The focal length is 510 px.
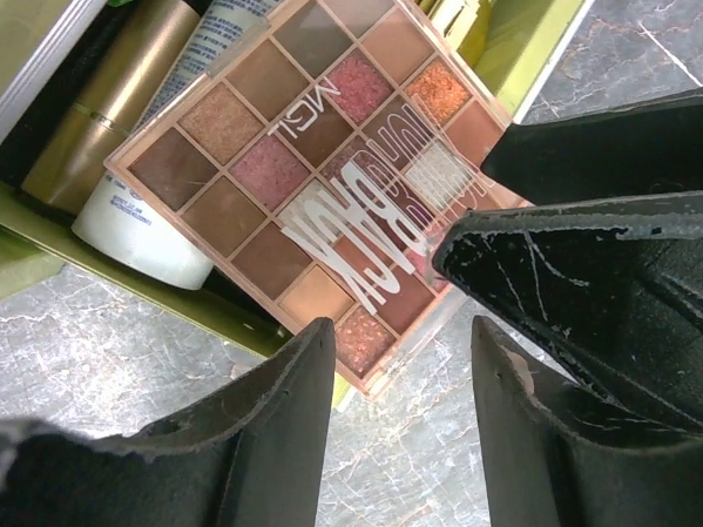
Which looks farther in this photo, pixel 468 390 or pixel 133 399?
pixel 468 390

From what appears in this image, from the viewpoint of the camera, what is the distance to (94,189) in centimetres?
16.4

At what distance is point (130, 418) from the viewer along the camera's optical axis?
0.731 ft

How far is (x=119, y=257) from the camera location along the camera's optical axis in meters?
0.156

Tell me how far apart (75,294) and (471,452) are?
0.670 feet

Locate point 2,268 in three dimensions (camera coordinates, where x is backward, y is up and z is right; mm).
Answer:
(-135, -1, -86)

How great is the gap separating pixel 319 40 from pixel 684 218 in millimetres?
123

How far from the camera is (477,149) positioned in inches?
6.64

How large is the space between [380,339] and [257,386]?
7.7 cm

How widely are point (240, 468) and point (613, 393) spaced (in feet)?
0.210

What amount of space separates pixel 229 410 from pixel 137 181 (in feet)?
0.290

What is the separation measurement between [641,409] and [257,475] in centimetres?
6.5

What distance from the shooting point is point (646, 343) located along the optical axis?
0.081 metres

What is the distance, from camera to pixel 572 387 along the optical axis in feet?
0.289

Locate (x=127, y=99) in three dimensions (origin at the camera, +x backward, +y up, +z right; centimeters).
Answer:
(-16.8, 5.2, -7.0)

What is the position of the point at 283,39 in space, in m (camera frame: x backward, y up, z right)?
(-0.155, 0.067, -0.020)

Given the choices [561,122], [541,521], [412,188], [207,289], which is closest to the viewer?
[541,521]

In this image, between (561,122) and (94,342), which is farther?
(94,342)

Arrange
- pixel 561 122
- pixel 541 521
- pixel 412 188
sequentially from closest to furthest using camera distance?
pixel 541 521
pixel 561 122
pixel 412 188

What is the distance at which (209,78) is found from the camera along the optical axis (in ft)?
0.494

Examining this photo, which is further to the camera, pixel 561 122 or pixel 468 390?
pixel 468 390

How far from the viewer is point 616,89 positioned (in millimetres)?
269

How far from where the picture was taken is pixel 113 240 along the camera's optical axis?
156 millimetres
